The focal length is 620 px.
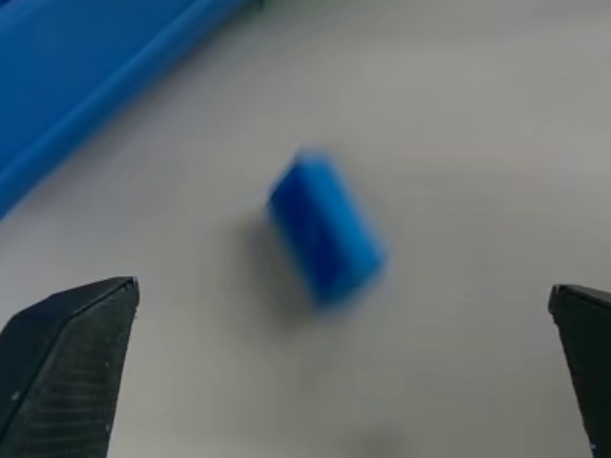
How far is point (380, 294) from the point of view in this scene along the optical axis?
5.37 inches

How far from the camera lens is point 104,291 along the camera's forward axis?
0.087 metres

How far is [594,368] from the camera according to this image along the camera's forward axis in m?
0.085

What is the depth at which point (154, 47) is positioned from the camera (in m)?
0.145

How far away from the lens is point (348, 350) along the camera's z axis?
5.07 inches

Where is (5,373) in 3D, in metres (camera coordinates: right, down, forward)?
(-0.032, 0.015, 0.064)

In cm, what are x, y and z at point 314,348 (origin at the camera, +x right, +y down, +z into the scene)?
(0.2, 2.6, 13.0)

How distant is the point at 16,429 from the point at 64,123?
9.0 cm

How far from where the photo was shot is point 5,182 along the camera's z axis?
12.8 cm

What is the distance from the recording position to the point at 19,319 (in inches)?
2.91

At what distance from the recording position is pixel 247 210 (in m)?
0.150

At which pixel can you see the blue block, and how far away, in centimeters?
(327,230), 14.0 centimeters

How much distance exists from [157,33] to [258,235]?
53 mm
